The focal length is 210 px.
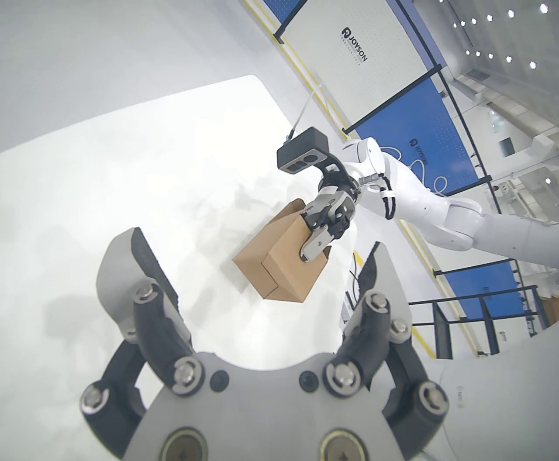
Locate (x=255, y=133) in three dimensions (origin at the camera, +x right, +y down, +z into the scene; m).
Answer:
(-0.029, -0.240, 0.496)

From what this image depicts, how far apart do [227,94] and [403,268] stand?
2.884 meters

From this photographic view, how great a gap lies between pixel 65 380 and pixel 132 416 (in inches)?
7.88

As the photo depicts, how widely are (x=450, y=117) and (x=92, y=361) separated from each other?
10.672 feet

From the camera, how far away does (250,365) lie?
311 mm

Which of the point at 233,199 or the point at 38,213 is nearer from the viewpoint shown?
the point at 38,213

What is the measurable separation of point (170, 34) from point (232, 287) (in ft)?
5.828

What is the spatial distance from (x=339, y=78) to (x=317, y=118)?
0.585 metres

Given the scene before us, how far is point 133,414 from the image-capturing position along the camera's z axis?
6.2 cm

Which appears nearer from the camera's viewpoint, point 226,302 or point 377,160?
point 226,302

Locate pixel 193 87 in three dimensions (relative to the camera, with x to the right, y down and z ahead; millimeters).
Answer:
(-457, -911, 1259)

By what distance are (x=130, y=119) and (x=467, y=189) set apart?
11.561 ft

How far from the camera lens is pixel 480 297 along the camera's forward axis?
5.105 ft

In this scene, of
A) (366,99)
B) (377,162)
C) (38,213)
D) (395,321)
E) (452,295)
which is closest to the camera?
(395,321)

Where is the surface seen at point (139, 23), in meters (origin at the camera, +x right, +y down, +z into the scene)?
(-0.765, -1.262, 1.134)

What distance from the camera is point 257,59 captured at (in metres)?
1.921

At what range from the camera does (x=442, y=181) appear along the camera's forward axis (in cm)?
257.5

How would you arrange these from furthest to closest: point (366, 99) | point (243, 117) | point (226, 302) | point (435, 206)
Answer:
point (366, 99) > point (243, 117) > point (435, 206) > point (226, 302)

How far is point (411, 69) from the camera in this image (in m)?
2.061

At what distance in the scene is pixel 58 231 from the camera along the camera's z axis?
207 millimetres

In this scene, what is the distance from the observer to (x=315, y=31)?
2236 mm

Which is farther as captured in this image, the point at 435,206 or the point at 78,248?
the point at 435,206

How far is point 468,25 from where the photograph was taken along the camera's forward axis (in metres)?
2.886
